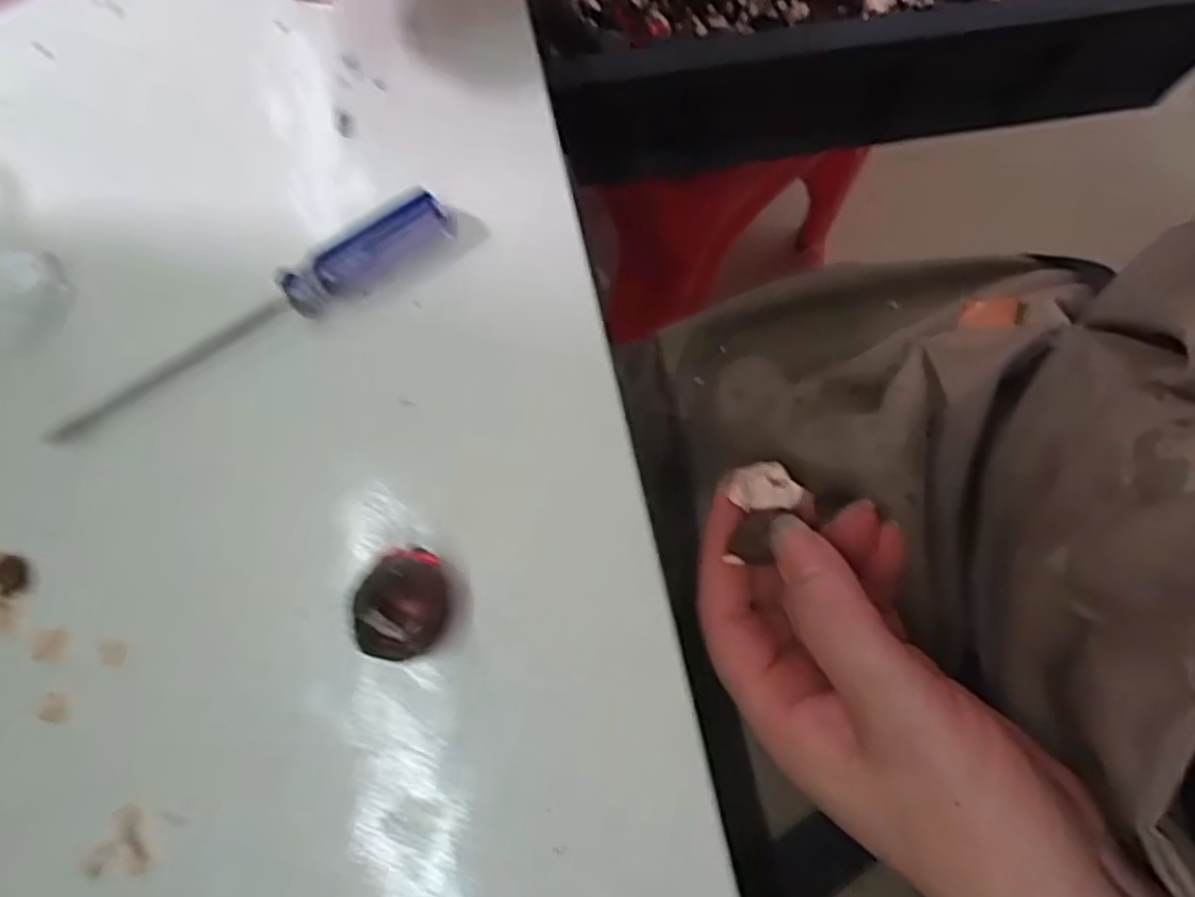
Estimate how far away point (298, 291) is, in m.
0.21
